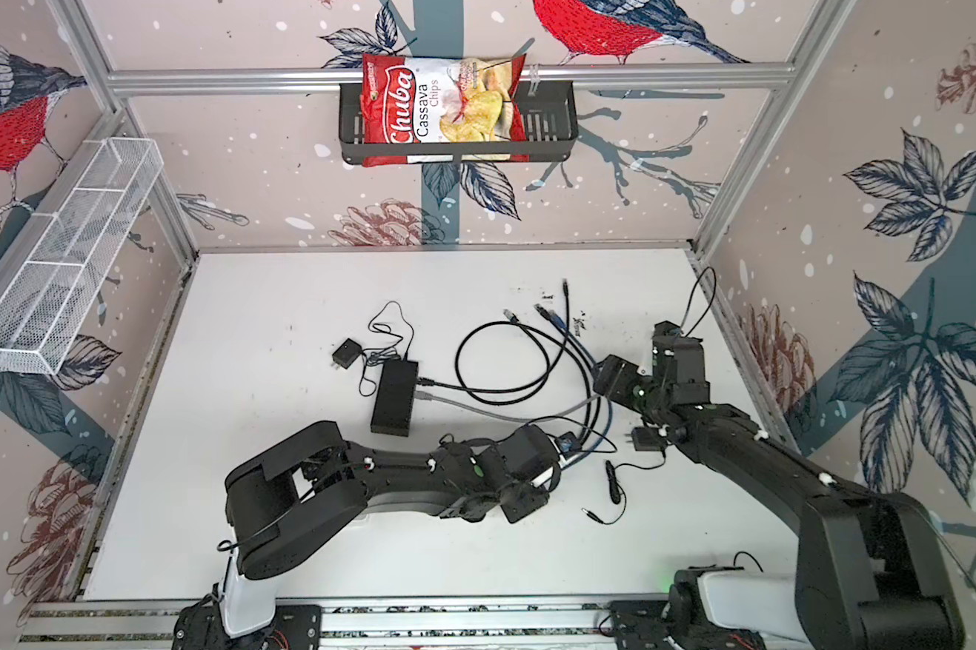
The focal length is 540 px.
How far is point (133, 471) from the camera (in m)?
0.92
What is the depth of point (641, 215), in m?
1.24
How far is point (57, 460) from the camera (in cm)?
84.1
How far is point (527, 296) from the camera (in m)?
1.17
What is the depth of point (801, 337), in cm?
96.2
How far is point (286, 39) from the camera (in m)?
0.93
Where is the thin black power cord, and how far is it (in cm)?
(400, 341), 106.8 cm
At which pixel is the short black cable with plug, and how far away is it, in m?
(616, 492), 0.864 m
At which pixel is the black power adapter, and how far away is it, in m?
(347, 353), 1.040 m
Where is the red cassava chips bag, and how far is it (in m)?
(405, 99), 0.906 m
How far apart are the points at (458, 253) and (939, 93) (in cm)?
84.3
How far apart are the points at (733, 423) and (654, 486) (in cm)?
32.4
